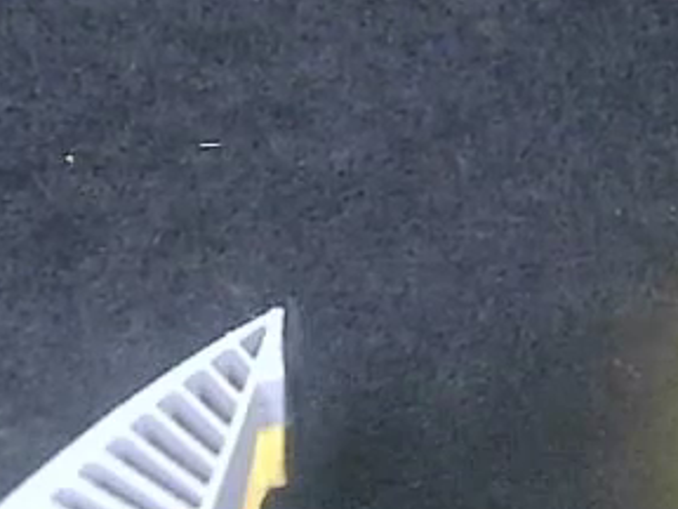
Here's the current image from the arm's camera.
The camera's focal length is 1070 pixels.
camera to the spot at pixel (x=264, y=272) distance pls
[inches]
6.4 inches.

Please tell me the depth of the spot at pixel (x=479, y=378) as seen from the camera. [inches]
6.6 inches.

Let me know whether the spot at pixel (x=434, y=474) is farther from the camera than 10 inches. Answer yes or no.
No.

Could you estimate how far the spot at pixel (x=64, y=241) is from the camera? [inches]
6.2 inches.

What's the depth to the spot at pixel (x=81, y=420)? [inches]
6.1 inches.

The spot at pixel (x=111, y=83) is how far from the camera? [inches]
6.3 inches.

